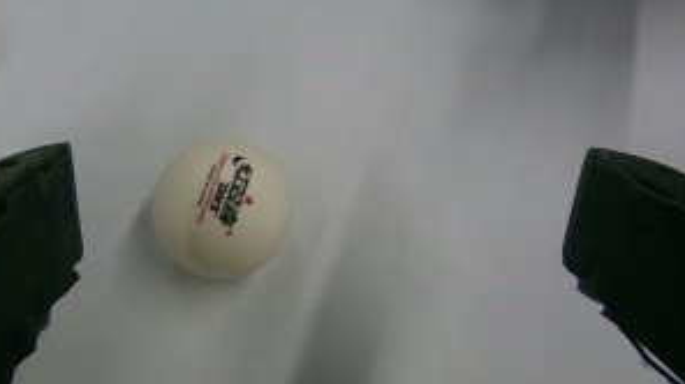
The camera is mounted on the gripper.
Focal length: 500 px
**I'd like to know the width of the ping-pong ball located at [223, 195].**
37mm

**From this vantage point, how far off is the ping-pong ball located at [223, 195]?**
128mm

